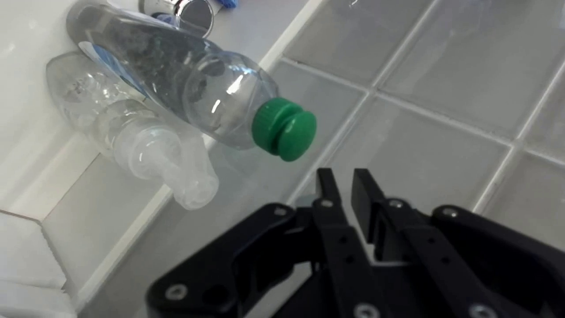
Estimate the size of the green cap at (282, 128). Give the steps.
Physical span ≈ 3.3 cm
Opposite edges: (255, 114), (310, 142)
Apparent span = √((310 − 255)² + (142 − 114)²) = 62 px
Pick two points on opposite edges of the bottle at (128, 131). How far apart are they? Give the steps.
Physical span ≈ 4.3 cm
Opposite edges: (111, 158), (145, 107)
Apparent span = √((145 − 111)² + (158 − 107)²) = 61 px
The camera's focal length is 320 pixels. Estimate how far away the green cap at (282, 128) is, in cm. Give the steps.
Distance from the camera = focal length × physical span / apparent span = 320 × 3.3 / 62 = 17.0 cm
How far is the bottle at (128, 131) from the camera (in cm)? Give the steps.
Distance from the camera = focal length × physical span / apparent span = 320 × 4.3 / 61 = 22.6 cm
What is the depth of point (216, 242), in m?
0.103
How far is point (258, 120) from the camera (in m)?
0.167
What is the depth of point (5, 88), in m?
0.250
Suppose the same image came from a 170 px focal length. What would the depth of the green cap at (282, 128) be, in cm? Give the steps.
Distance from the camera = focal length × physical span / apparent span = 170 × 3.3 / 62 = 9.0 cm
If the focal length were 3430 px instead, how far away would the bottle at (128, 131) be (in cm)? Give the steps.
Distance from the camera = focal length × physical span / apparent span = 3430 × 4.3 / 61 = 241.8 cm
